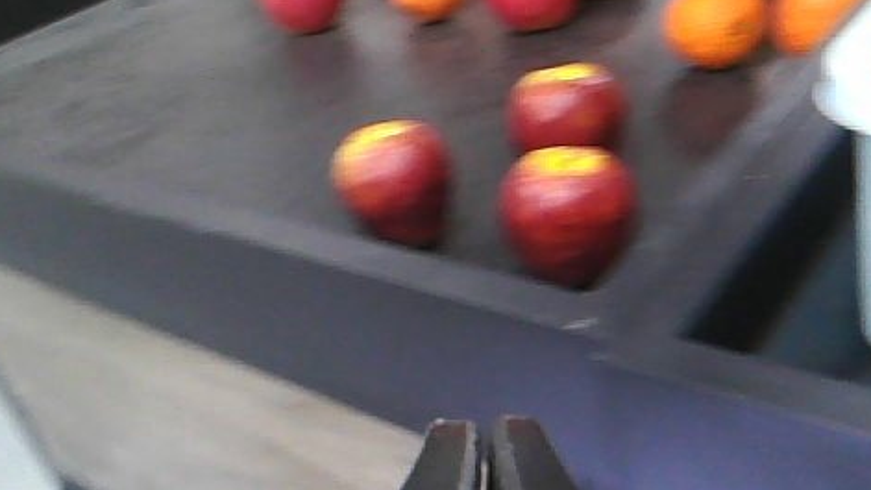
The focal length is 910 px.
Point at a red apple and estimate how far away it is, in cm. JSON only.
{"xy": [568, 196], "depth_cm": 49.8}
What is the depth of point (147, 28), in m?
1.197
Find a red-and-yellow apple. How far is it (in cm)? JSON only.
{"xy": [568, 104], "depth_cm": 59.6}
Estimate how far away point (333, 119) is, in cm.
83.1
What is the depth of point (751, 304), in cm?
43.8
